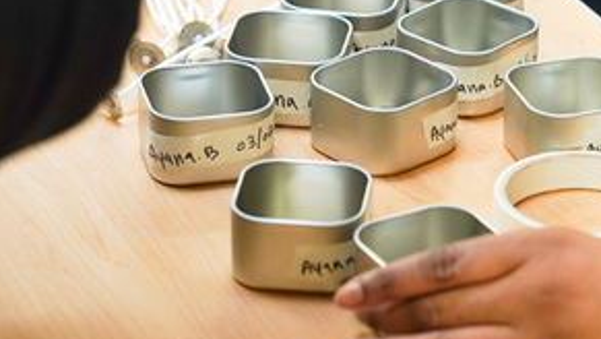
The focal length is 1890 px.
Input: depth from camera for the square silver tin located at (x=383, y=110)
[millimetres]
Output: 1058 millimetres
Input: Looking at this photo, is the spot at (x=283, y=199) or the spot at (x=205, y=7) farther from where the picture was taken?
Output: The spot at (x=205, y=7)
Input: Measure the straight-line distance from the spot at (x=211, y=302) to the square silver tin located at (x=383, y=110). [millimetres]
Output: 153 millimetres
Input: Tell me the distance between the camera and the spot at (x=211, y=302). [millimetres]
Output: 984 millimetres
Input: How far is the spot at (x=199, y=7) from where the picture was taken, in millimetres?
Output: 1245 millimetres
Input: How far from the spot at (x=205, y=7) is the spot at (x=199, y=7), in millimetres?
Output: 9 millimetres
